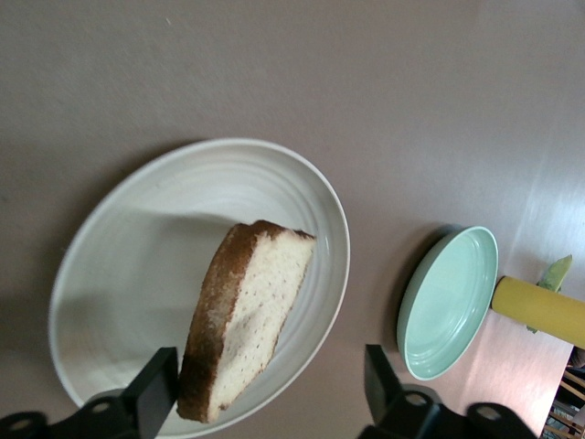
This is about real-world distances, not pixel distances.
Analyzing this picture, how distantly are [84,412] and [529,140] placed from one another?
1.909 feet

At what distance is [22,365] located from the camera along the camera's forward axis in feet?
0.61

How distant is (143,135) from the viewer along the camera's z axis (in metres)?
0.19

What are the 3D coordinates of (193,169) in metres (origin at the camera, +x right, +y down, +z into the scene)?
(-0.058, -0.031, 0.201)

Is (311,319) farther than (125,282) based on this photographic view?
Yes

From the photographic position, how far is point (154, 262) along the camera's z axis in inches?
7.79

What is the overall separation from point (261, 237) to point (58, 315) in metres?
0.11

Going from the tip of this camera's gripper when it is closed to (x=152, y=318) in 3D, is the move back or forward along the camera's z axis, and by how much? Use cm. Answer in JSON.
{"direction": "forward", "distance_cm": 4.2}

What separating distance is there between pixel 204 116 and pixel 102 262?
99 mm

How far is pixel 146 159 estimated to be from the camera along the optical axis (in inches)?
7.72

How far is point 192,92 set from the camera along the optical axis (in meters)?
0.20

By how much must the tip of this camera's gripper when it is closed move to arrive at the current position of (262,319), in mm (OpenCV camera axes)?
(-5, -16, 7)

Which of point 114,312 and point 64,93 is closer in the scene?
point 64,93

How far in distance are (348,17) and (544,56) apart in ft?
1.17

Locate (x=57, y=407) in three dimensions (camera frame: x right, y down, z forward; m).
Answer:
(-0.136, 0.105, 0.201)

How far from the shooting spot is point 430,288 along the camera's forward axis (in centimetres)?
41.8

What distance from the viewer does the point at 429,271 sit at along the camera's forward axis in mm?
368

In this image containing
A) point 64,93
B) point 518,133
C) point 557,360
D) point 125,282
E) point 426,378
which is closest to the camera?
point 64,93

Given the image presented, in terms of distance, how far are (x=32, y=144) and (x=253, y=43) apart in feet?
0.44

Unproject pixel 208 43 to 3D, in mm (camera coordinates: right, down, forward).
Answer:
(-49, -102, 200)

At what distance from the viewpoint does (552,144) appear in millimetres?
553

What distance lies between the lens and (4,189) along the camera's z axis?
0.532ft

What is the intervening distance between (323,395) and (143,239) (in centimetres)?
25.6

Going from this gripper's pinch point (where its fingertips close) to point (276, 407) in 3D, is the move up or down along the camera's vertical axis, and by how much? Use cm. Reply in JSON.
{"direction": "down", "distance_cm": 10.3}

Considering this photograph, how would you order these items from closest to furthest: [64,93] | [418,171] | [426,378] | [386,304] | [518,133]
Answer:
1. [64,93]
2. [418,171]
3. [386,304]
4. [426,378]
5. [518,133]

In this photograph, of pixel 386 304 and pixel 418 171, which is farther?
pixel 386 304

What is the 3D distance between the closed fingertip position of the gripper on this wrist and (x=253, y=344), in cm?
1.2
